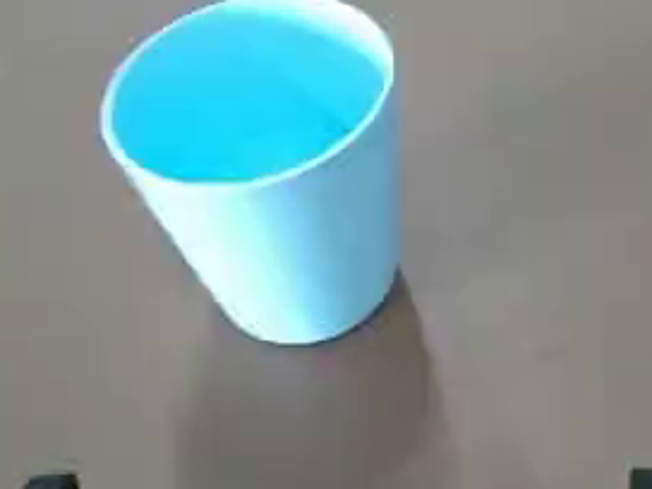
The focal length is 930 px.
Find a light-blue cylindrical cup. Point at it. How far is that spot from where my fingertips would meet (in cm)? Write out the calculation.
Where the fingertips would meet: pixel (364, 478), depth ~ 15.6 cm
Light-blue cylindrical cup: pixel (250, 118), depth ~ 28.4 cm
Ahead = object depth - fingertip depth = 28.4 - 15.6 = 12.8 cm
Right of the fingertips ~ -4.2 cm
Down from the fingertips ~ -6.5 cm
Straight-line distance = sqrt(ahead**2 + right**2 + down**2) = sqrt(12.8**2 + (-4.2)**2 + (-6.5)**2) = 15.0 cm
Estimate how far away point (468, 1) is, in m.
0.388
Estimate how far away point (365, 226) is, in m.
0.251
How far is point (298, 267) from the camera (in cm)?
24.7
